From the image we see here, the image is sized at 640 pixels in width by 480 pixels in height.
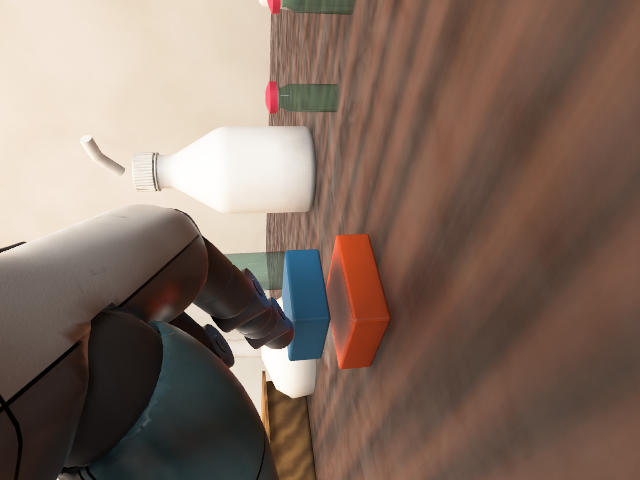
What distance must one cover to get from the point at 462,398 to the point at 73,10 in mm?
1319

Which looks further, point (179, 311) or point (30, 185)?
point (30, 185)

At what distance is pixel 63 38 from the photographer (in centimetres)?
118.6

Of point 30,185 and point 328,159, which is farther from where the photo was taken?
point 30,185

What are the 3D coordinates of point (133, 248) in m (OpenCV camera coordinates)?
(-0.045, 0.002, 0.112)

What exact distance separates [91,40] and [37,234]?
84.0cm

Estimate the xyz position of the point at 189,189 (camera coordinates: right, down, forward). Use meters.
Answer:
(-0.138, -0.053, 0.492)

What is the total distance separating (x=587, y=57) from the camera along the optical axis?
0.109 meters

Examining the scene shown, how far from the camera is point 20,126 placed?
1361mm

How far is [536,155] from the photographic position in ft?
0.423

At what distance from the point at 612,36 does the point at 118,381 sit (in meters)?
0.124

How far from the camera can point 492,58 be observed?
0.149 metres

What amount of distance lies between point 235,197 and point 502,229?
368 mm

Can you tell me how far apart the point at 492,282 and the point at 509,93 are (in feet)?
0.197

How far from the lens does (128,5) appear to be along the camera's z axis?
3.762ft

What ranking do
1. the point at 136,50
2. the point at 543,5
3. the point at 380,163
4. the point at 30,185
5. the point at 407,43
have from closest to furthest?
1. the point at 543,5
2. the point at 407,43
3. the point at 380,163
4. the point at 136,50
5. the point at 30,185

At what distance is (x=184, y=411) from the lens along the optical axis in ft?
0.298

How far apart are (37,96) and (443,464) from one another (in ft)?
4.817

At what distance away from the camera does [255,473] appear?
4.01 inches

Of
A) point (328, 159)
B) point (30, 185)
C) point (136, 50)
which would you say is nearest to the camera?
point (328, 159)

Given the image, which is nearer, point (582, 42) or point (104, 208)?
point (582, 42)

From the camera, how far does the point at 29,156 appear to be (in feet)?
4.739

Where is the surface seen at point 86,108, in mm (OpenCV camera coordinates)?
(-675, -380, 1345)
